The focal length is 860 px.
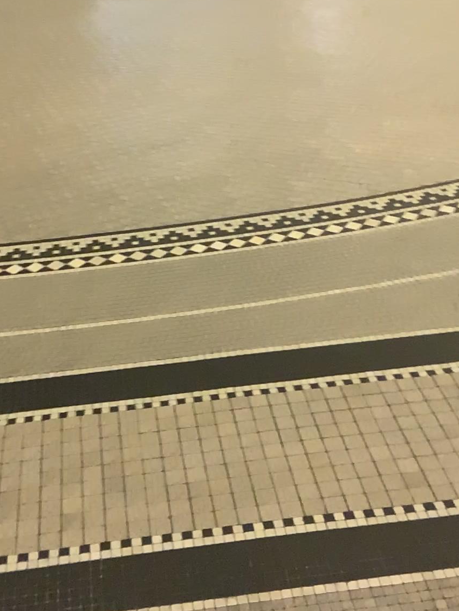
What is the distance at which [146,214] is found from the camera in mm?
2803

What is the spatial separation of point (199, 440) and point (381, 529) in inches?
17.3

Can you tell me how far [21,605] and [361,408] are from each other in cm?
87

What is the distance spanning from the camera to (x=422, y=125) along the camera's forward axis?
3.34 m

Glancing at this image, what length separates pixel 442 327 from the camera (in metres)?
2.24

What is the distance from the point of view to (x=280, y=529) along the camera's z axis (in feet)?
5.53

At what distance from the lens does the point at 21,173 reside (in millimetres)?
3093

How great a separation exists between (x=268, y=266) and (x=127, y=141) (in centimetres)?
108

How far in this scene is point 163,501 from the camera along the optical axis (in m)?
1.75

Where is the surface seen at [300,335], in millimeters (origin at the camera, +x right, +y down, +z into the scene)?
(181, 76, 2219)

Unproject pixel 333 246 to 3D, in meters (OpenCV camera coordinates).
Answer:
(0.31, -0.18, 2.61)

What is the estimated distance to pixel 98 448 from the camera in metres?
1.88

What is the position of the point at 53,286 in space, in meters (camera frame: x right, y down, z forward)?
(-0.51, -0.05, 2.45)

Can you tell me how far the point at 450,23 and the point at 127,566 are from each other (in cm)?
365

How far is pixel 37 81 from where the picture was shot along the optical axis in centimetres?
393

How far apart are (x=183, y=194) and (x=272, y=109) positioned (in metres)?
0.82

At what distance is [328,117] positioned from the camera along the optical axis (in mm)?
3435

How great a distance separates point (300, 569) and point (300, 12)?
373cm
